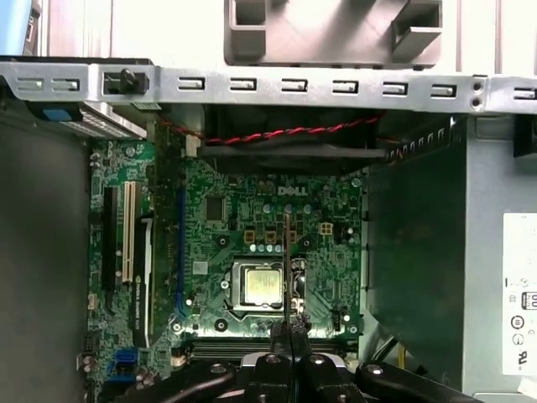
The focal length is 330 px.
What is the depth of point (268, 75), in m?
0.142
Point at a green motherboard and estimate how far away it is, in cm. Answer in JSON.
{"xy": [187, 235], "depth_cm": 29.9}
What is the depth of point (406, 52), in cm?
30.3
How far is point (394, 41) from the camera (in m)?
0.304
